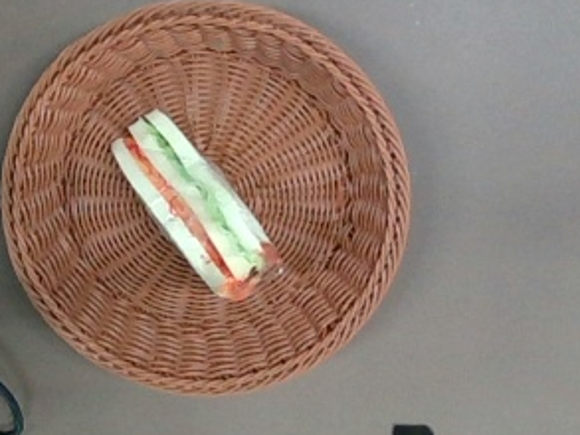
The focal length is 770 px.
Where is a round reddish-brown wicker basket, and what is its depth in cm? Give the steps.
Location: (66, 279)
Edges: (0, 197), (410, 197)
Size in pixels = 410 − 0 = 410 px
True size ≈ 29.3 cm
Distance = focal length × true size / size in pixels = 770 × 29.3 / 410 = 55.0 cm
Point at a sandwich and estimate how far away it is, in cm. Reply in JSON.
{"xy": [194, 204], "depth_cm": 51.2}
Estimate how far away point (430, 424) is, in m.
0.652
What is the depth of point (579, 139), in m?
0.594
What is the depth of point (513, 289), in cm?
62.3
